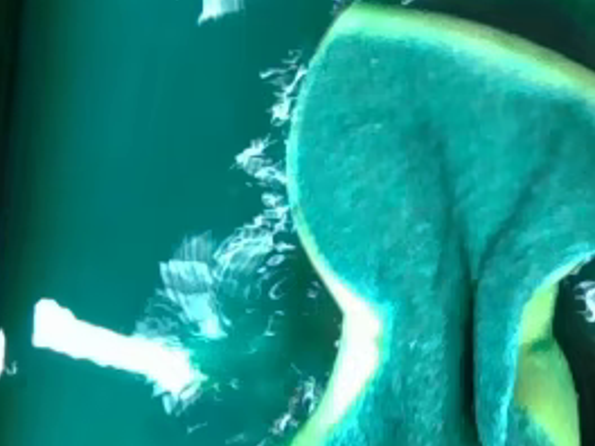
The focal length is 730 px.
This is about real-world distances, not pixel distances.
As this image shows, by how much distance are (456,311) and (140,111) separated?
0.078 metres

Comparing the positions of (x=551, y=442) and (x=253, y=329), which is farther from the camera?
(x=253, y=329)

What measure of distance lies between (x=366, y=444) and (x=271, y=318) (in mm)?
41

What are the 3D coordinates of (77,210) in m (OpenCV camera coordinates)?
(-0.046, -0.002, 0.166)

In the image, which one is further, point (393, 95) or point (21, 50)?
point (21, 50)

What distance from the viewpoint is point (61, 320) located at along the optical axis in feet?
0.574

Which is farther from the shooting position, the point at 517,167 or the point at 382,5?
the point at 382,5

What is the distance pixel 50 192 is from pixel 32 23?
0.035 metres

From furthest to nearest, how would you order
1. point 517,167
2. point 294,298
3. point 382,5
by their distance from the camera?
point 294,298, point 382,5, point 517,167

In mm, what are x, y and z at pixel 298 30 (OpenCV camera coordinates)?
(1, -37, 146)

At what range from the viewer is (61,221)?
0.167 m

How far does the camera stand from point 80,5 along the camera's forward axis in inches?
5.99

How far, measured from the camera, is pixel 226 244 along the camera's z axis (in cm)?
16.2

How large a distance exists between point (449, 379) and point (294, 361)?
0.050 meters

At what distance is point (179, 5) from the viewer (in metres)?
0.149

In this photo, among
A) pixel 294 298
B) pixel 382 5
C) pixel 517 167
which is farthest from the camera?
pixel 294 298

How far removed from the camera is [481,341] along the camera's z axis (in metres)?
0.124

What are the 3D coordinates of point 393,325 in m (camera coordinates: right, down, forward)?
(0.017, 0.018, 0.125)

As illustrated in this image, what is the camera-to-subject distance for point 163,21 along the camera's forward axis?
150 millimetres

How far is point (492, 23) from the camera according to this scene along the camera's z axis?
0.451ft

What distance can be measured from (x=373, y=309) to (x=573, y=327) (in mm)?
55

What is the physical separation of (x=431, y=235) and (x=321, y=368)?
2.37 inches

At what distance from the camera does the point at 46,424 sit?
0.607 ft
